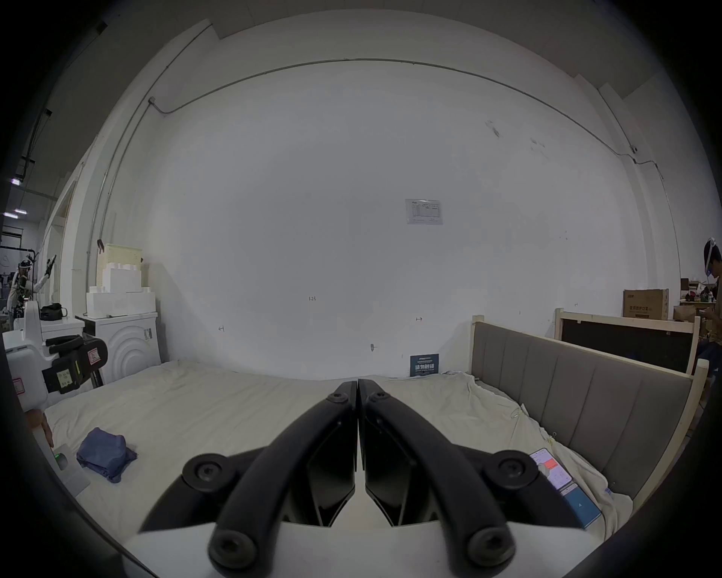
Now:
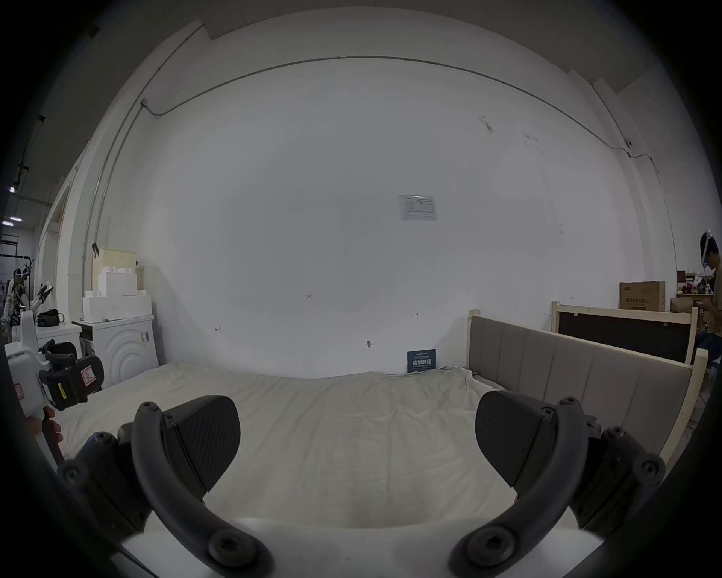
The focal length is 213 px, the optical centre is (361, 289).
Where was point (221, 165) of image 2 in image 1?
[228, 165]
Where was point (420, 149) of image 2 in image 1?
[427, 153]
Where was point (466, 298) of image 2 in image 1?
[470, 303]
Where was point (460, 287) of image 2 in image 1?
[464, 292]
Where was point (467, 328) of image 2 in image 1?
[471, 333]
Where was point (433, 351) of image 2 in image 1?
[436, 356]
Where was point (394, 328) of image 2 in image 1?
[397, 332]
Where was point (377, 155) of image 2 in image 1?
[384, 158]
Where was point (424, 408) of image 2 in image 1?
[426, 413]
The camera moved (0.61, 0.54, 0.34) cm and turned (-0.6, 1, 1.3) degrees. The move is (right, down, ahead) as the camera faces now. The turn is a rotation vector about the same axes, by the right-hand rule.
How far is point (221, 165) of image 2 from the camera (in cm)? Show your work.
Same point in image 1: (228, 165)
Lens distortion: too large to triangulate
Depth by eye: about 119.4 cm
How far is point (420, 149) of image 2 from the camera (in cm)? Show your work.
Same point in image 1: (427, 153)
Lens distortion: too large to triangulate
Depth by eye: about 120.3 cm
